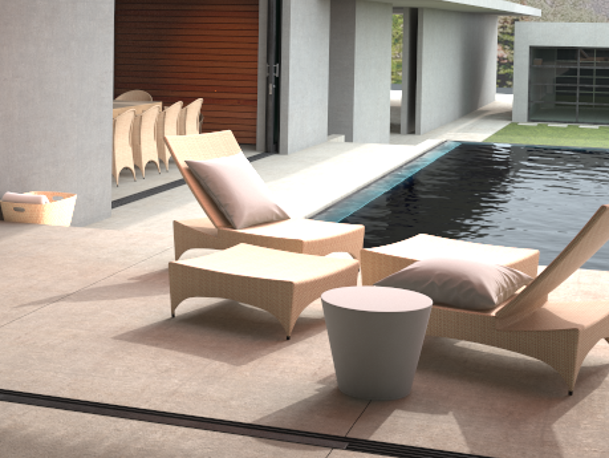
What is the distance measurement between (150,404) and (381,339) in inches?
38.7

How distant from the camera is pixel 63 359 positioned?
5468mm

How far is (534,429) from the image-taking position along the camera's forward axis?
4.80 m

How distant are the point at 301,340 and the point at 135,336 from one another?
82 centimetres

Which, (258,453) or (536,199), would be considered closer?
(258,453)

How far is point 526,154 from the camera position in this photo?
17.9m

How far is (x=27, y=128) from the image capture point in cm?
944

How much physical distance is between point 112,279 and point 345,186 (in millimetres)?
6897

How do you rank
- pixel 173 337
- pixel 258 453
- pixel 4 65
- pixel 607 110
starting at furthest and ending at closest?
pixel 607 110, pixel 4 65, pixel 173 337, pixel 258 453

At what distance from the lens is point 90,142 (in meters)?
10.6

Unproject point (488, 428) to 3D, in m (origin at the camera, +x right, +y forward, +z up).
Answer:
(0.71, 4.79, -0.76)

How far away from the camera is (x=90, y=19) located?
10397 mm

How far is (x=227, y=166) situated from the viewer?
7610 mm

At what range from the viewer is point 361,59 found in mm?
21222

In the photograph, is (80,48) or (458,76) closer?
(80,48)

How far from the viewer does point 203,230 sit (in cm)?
750

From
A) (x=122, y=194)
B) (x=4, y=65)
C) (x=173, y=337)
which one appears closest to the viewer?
(x=173, y=337)

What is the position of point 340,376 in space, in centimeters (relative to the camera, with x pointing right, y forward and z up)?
(15, 513, -61)

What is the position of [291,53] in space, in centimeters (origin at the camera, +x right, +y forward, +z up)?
(-18, 1678, 251)

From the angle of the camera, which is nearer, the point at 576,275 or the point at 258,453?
the point at 258,453

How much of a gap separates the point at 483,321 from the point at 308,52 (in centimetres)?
1270

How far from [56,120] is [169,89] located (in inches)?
483

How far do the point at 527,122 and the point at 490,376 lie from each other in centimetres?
2819
